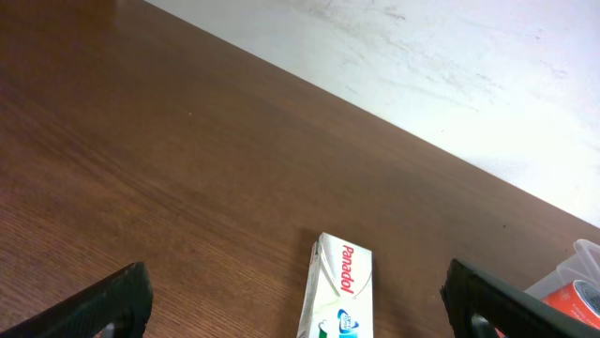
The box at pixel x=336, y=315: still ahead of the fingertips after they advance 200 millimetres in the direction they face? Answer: No.
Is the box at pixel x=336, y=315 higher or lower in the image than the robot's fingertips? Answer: Lower.
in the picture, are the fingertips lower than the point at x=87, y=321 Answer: No.
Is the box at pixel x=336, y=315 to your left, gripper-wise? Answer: No.
